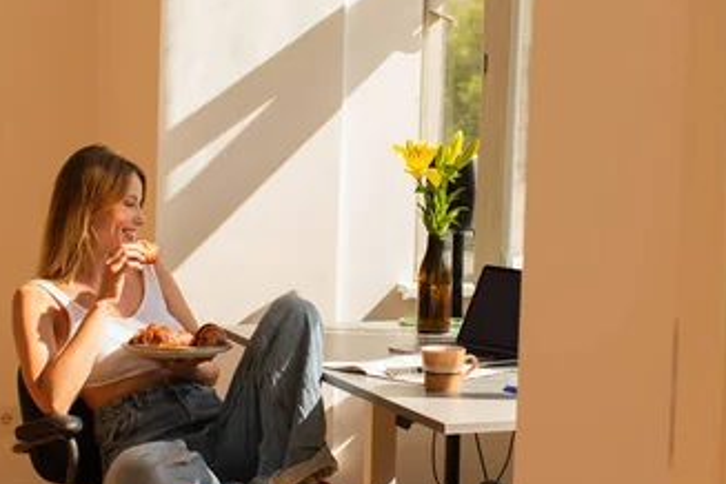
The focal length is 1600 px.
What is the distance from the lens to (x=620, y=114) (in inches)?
80.6

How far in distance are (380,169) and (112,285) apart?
1.51 metres

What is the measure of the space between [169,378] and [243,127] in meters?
1.26

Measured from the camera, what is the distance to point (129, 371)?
346cm

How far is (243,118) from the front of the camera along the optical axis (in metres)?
4.60

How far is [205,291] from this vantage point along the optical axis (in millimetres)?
4578

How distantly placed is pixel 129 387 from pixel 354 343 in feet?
2.85

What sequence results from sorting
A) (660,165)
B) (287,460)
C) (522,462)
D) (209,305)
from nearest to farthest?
(660,165), (522,462), (287,460), (209,305)

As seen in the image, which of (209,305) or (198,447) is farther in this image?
(209,305)

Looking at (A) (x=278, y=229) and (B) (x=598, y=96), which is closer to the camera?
(B) (x=598, y=96)

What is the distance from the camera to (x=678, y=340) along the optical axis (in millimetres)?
1807

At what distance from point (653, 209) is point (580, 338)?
0.86 ft

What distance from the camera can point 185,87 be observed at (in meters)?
4.55

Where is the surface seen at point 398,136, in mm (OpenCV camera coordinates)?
(107, -317, 4812)

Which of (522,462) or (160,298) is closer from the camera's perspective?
(522,462)

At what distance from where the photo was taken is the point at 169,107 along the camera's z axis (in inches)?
179

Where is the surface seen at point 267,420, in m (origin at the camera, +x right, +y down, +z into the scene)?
(-0.20, 0.37, 3.32)

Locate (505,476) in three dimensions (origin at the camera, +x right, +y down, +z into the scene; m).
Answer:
(0.42, 0.68, 4.66)

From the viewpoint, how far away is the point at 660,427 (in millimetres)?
1937

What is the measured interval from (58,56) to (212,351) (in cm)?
187

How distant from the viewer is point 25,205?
496cm

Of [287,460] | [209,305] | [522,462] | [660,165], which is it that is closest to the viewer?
[660,165]

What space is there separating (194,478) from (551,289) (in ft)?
4.07
